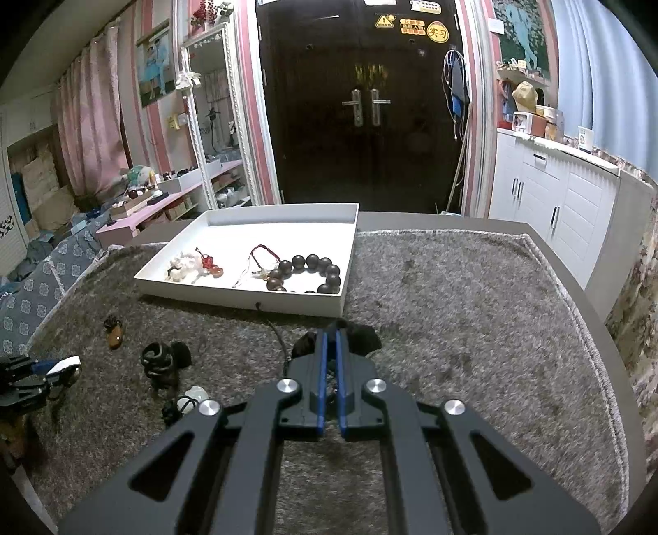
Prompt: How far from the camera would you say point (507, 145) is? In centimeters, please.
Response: 104.2 cm

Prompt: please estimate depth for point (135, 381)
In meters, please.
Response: 0.203 m

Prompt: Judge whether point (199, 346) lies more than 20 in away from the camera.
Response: No

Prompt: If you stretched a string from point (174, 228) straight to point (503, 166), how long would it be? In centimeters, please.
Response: 160.9 cm

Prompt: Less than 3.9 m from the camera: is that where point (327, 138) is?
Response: Yes

